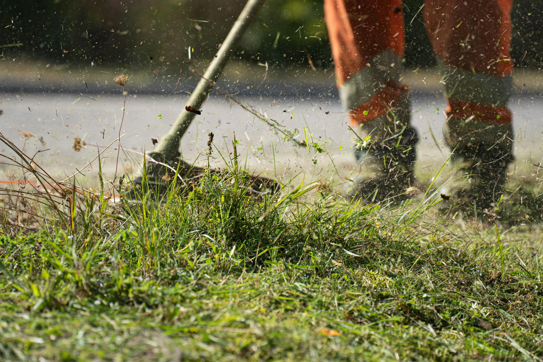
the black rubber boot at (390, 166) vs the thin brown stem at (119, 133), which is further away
the black rubber boot
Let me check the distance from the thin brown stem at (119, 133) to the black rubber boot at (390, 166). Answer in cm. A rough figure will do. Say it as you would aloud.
sixty-seven centimetres
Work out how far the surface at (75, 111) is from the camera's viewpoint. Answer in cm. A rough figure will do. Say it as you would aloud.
one hundred fifty-four centimetres
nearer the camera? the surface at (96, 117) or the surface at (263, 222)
the surface at (263, 222)
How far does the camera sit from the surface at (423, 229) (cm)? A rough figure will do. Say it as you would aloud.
one hundred fifteen centimetres
